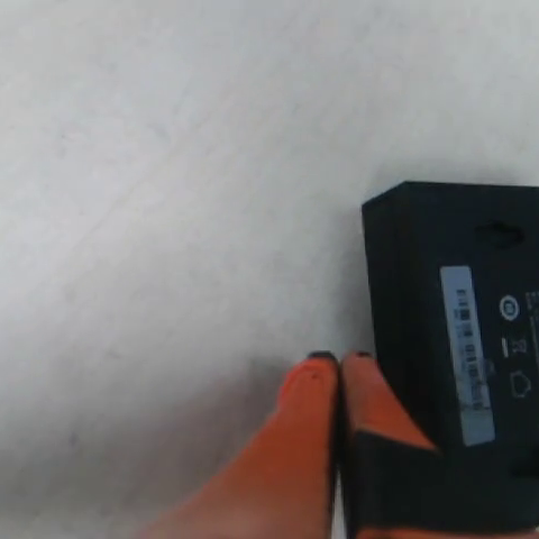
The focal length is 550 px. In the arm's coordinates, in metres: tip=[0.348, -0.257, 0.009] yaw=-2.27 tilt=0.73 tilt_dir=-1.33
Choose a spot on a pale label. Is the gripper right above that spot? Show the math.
Pale label: pixel (468, 354)
Where the gripper would land: (321, 389)
Offset right in the picture ≈ 0.022 m
Offset up in the picture ≈ 0.008 m
Picture right, in the arm's axes = (cos(yaw), sin(yaw)) = (cos(-2.27), sin(-2.27)) = (-0.644, -0.765)
Picture up, in the arm's axes = (-sin(yaw), cos(yaw)) = (0.765, -0.644)
Move = offset right * picture right + offset up * picture up = 0.022 * (-0.644, -0.765) + 0.008 * (0.765, -0.644) = (-0.008, -0.022) m
Target = tip + move = (0.348, -0.257) + (-0.008, -0.022) = (0.340, -0.279) m
Length of the move = sqrt((-0.008)^2 + (-0.022)^2) = 0.023 m
Lined up (within 0.02 m)? 0.023 >= 0.02, so no
